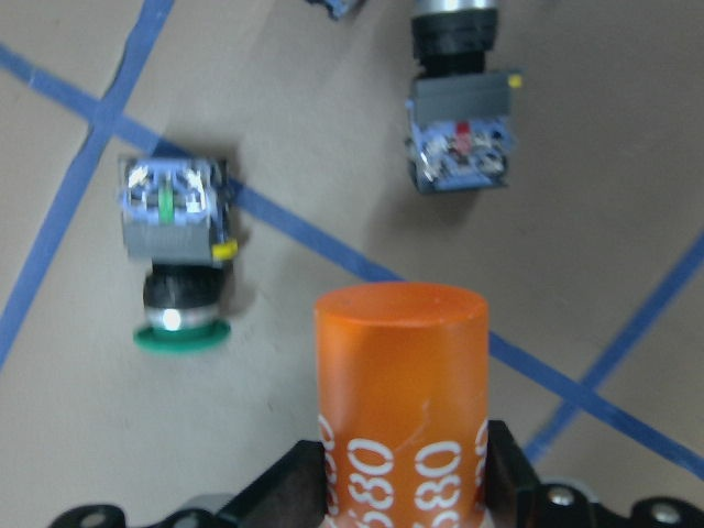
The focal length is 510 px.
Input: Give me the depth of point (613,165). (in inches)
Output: approx. 8.5 in
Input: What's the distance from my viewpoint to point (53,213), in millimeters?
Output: approx. 226 mm
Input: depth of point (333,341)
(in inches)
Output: approx. 5.1 in
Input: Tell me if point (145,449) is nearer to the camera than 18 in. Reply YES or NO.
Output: YES
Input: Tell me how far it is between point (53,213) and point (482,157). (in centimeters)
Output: approx. 18.6 cm
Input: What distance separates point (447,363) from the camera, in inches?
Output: approx. 4.8 in
